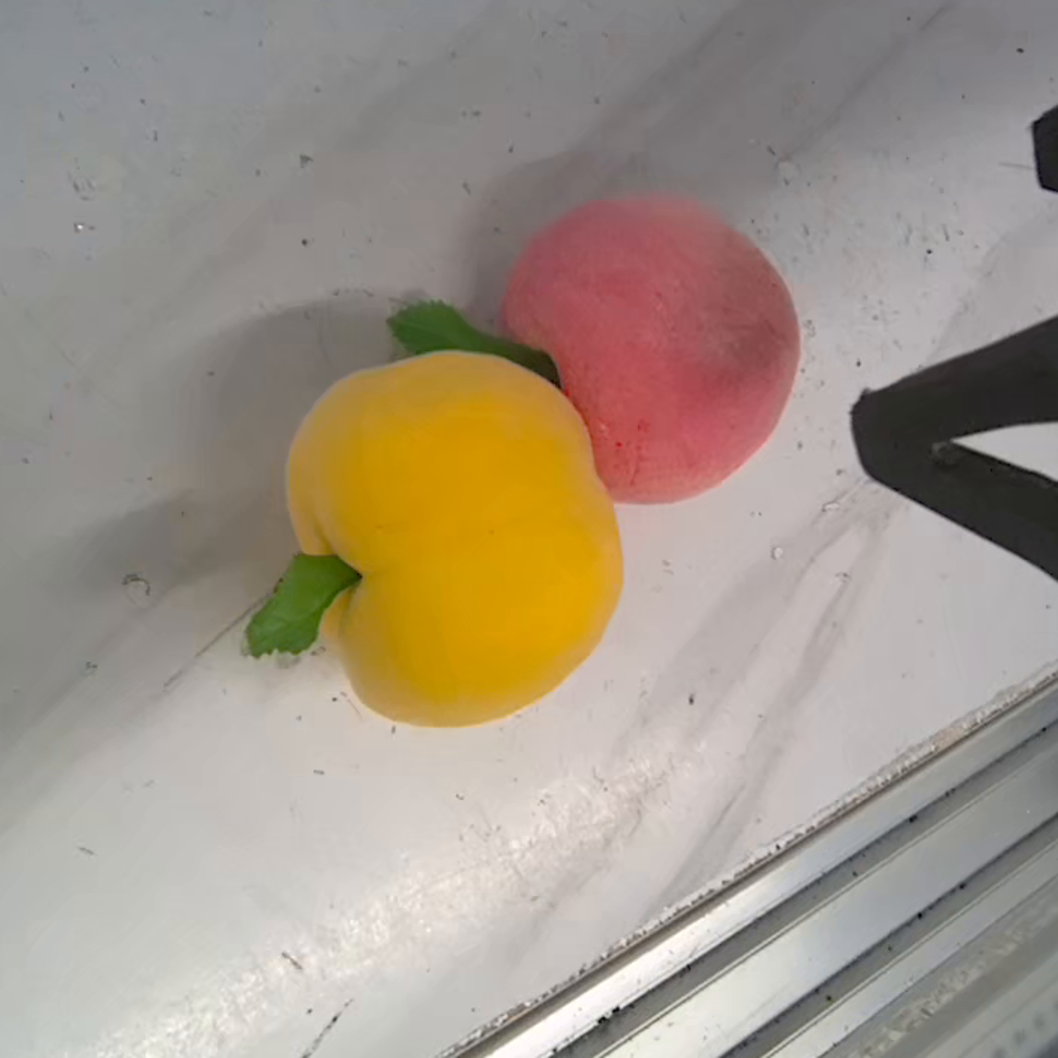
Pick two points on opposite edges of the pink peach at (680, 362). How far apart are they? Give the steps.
True span ≈ 6.8 cm
Edges: (580, 208), (743, 459)
Span in pixels = √((743 − 580)² + (459 − 208)²) = 299 px
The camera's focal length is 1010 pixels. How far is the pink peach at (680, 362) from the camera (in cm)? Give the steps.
Distance from the camera = focal length × true span / span in pixels = 1010 × 6.8 / 299 = 23.0 cm
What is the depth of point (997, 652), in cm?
35.6
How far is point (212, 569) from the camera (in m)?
0.248
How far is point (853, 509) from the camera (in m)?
0.331
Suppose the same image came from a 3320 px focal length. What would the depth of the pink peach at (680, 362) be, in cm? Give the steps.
Distance from the camera = focal length × true span / span in pixels = 3320 × 6.8 / 299 = 75.5 cm
